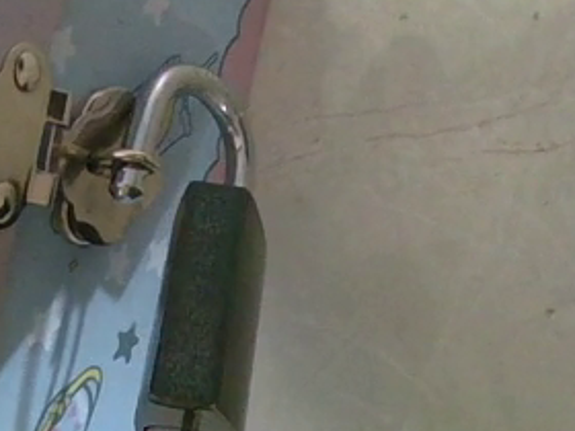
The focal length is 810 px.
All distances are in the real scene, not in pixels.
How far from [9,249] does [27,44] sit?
2.4 centimetres

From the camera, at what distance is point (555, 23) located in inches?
5.37

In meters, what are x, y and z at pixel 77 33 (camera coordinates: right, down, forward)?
(-0.026, -0.022, 0.096)

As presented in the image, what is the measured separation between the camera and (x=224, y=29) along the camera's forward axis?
136 millimetres

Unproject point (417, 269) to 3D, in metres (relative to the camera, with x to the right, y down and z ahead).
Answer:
(0.021, 0.009, 0.139)

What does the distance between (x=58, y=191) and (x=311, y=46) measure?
6.9 cm

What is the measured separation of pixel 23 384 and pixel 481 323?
0.07m

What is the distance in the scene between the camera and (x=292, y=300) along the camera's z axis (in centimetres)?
14.6

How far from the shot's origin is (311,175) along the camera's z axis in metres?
0.15

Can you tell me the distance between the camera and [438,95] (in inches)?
5.57

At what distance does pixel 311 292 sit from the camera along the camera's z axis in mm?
145

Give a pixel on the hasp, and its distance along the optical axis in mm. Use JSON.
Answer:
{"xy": [42, 159], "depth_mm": 93}

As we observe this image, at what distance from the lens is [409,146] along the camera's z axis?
14.2cm

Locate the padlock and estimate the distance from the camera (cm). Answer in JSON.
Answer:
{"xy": [208, 298], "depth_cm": 9.1}

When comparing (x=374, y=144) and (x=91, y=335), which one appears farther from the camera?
(x=374, y=144)

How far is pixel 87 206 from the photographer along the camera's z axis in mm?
101

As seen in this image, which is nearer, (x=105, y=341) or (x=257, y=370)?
(x=105, y=341)

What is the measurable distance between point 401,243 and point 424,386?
24 millimetres
